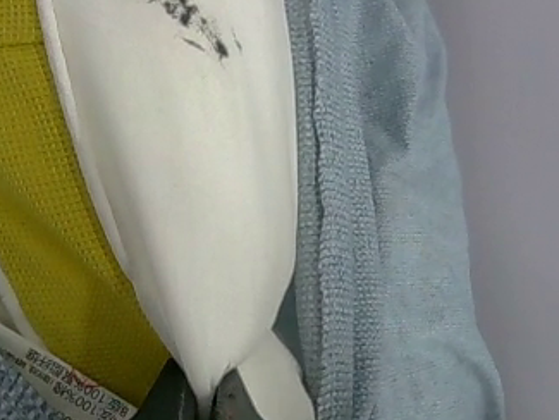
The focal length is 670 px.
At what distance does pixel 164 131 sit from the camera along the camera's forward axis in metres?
0.148

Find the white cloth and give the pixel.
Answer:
[188,85]

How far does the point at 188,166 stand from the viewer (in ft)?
0.488

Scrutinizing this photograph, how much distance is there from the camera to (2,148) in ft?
0.471

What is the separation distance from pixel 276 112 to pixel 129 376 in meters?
0.075

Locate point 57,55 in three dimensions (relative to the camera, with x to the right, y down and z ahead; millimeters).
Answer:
(-48, -33, 145)

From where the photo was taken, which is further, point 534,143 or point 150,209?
point 534,143

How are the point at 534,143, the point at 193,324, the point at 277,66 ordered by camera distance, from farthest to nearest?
1. the point at 534,143
2. the point at 277,66
3. the point at 193,324

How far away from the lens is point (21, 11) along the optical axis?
14.7 cm

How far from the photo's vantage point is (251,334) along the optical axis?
15.0 cm

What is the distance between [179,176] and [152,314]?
31mm

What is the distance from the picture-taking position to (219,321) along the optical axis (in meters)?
0.143

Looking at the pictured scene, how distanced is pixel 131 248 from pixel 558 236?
0.656 meters

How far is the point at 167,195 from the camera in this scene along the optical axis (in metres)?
0.144

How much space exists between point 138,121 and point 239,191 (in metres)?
0.028

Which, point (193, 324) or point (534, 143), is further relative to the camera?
point (534, 143)

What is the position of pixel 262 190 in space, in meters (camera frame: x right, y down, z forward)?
(-0.004, -0.004, 0.162)

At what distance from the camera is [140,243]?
14.0 centimetres
